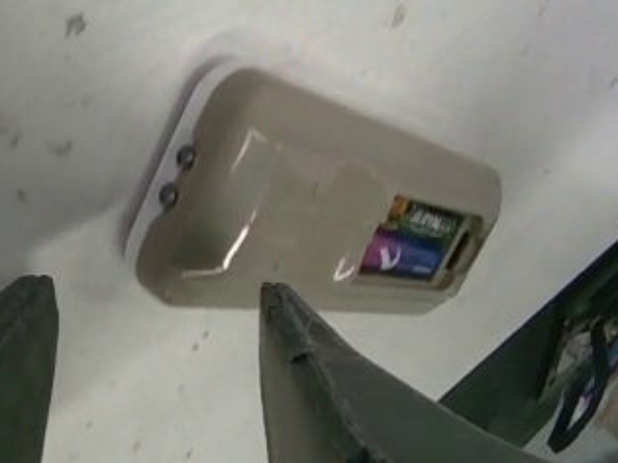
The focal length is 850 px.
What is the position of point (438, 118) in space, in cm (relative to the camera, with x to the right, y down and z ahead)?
(3.5, -3.2, 24.6)

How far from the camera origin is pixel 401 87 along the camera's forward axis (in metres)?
0.223

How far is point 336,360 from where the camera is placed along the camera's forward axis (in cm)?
10.5

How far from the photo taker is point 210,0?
6.11 inches

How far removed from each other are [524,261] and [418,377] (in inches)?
2.67

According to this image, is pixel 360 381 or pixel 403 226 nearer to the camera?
pixel 360 381

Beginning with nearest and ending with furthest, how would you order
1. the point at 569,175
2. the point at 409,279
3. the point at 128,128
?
the point at 128,128 < the point at 409,279 < the point at 569,175

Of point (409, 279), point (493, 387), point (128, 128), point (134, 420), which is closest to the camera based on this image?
point (128, 128)

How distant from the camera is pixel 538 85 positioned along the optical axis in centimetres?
28.8

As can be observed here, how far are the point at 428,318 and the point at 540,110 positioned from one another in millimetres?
81

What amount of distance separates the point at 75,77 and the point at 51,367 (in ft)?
0.162

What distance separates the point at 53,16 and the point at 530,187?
0.232 meters

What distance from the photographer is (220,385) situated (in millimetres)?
226

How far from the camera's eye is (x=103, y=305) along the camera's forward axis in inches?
6.83

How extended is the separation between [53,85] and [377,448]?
0.088m

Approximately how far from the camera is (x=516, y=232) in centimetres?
33.8

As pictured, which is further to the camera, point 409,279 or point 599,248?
point 599,248

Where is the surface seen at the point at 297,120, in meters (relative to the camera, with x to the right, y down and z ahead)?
(-0.003, -0.022, 0.167)

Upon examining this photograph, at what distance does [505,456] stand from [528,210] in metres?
0.267

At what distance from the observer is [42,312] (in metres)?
0.129

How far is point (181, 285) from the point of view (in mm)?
166

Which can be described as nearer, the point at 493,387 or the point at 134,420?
the point at 134,420

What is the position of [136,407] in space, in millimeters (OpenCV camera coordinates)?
(-41, 42, 200)
